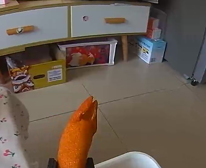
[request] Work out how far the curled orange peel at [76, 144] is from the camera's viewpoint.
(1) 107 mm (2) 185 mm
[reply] 1
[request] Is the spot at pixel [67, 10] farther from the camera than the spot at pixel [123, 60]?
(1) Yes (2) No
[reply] 2
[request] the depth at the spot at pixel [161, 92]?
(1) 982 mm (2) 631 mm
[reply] 1
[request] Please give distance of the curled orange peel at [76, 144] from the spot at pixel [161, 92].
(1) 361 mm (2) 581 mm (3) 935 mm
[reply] 3
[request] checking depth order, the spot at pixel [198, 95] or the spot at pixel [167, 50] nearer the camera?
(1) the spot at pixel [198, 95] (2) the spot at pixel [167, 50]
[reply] 1
